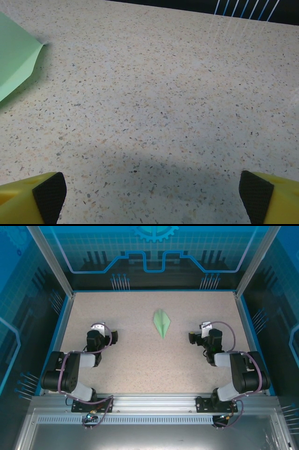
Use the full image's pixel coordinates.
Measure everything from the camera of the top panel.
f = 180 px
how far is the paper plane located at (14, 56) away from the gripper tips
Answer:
Approx. 25.8cm
